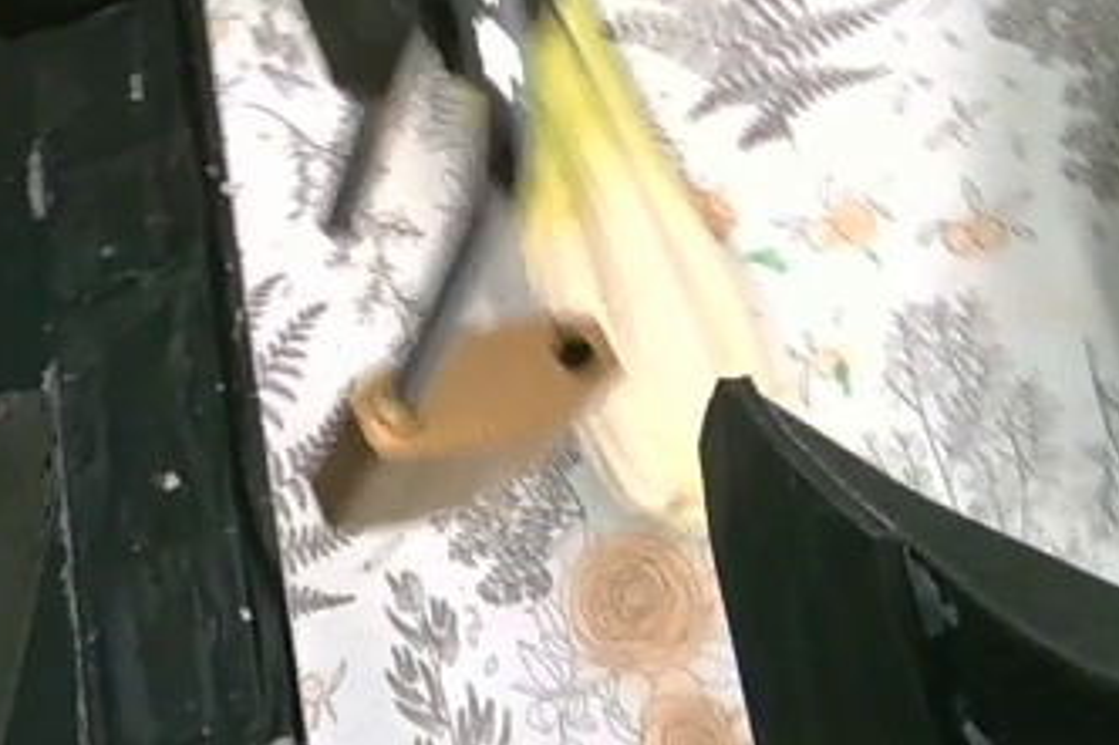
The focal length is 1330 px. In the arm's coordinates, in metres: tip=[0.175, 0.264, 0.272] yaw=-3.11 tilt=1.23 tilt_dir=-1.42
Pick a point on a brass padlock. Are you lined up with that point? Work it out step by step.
Brass padlock: pixel (513, 385)
Spot straight below the gripper: (692, 600)
Gap right in the picture ≈ 0.018 m, after correcting for the viewing angle (in raw pixels, the point is left of the landing spot)
Gap up in the picture ≈ 0.000 m
Picture right, in the arm's axes = (cos(yaw), sin(yaw)) = (cos(-3.11), sin(-3.11)) = (-1.000, -0.032)
Picture up, in the arm's axes = (-sin(yaw), cos(yaw)) = (0.032, -1.000)
Move = gap right * picture right + gap up * picture up = 0.018 * (-1.000, -0.032) + 0.000 * (0.032, -1.000) = (-0.018, -0.001) m
Goal = tip + move = (0.175, 0.264) + (-0.018, -0.001) = (0.157, 0.263) m
Distance to move = sqrt((-0.018)^2 + (-0.001)^2) = 0.018 m
Lined up (within 0.02 m)? 0.018 < 0.02, so yes
